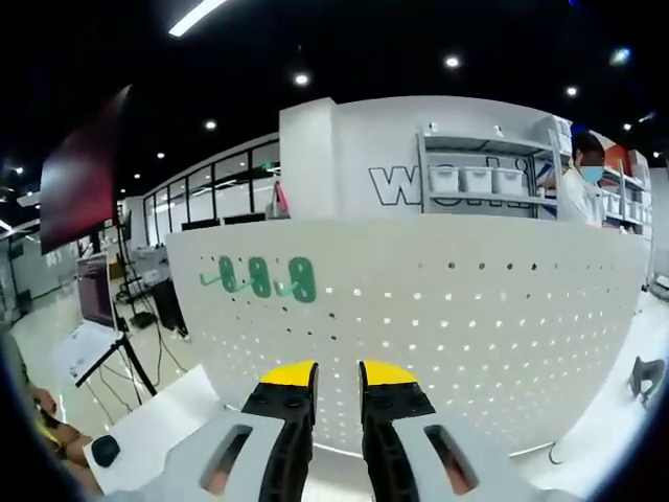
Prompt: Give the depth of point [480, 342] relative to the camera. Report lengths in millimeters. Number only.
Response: 159

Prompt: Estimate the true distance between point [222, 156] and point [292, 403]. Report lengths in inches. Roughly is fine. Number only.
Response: 185

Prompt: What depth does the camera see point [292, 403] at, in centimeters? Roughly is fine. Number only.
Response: 6

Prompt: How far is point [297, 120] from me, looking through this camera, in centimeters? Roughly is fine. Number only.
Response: 232

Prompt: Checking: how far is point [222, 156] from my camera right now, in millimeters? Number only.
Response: 3605

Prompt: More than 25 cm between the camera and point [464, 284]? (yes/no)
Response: no

